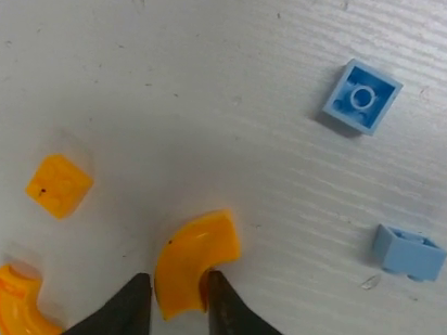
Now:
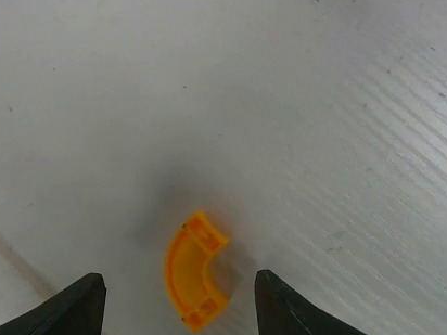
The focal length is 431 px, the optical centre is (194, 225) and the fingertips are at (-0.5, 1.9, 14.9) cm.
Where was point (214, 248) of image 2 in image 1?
[23, 296]
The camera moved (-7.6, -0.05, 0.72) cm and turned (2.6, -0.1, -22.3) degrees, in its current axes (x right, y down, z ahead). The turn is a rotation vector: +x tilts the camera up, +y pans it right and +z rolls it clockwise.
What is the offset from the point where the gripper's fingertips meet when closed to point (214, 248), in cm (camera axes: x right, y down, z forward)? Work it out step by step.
In image 1: (23, 296)
Lens distortion: small
With the camera's turn undone = (23, 296) rotated by (-2.6, 0.1, 22.3) degrees = (5, 245)
Disparity in x = 5 - 214 = -209 px
Pixels from centre = 5 - 194 = -189 px
Depth = (focal length × move right - pixels from centre × move ahead) / disparity = (431 × (-7.6) - (-189) × 0.72) / (-209) = (-3275.6 - (-136.08)) / (-209) = -3139.52 / (-209) = 15.0 cm
Right of the camera = (x - centre x) × depth / focal length = (214 - 194) × 15.0 / 431 = 0.7 cm
Down from the camera = (y - centre y) × depth / focal length = (248 - 225) × 15.0 / 431 = 0.8 cm
Offset = (right, down, depth) - fingertips = (0.7, 0.8, 15.0) - (-0.5, 1.9, 14.9) = (1.2, -1.1, 0.1) cm
If I closed now, would that point be between the fingertips? maybe
